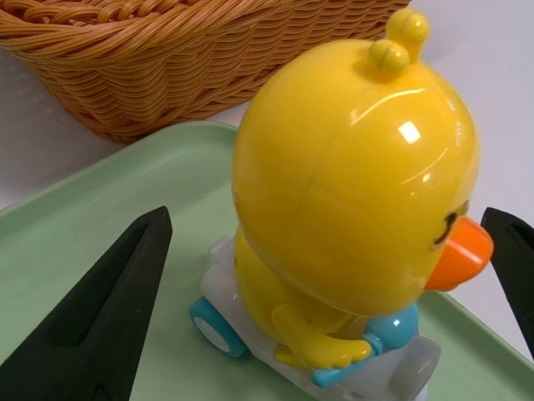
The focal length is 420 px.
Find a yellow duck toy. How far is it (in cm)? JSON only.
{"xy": [355, 165], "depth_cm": 7.3}
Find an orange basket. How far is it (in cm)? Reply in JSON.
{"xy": [146, 59], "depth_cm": 14.9}
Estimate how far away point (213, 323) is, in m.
0.144
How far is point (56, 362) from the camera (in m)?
0.070
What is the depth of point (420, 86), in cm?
7.4
